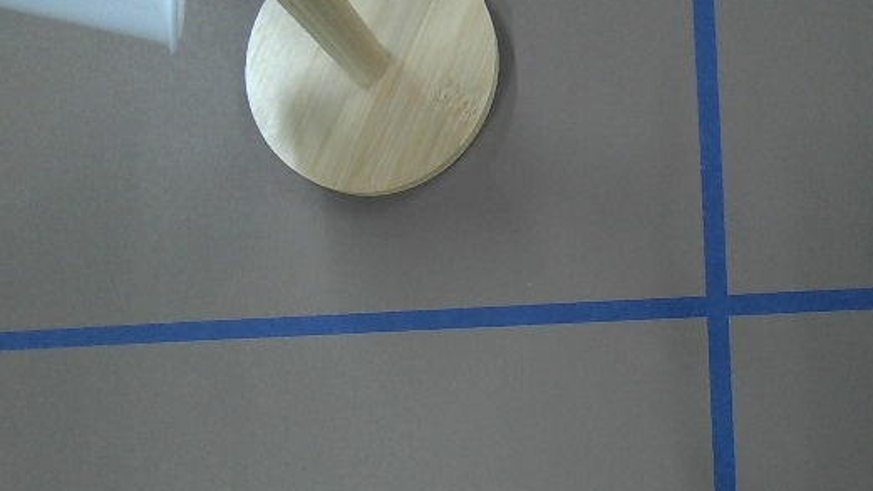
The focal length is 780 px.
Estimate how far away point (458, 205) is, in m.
0.386
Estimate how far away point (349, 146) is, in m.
0.379
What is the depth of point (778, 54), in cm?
36.7
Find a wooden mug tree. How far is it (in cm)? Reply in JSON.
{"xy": [371, 99], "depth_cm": 37.7}
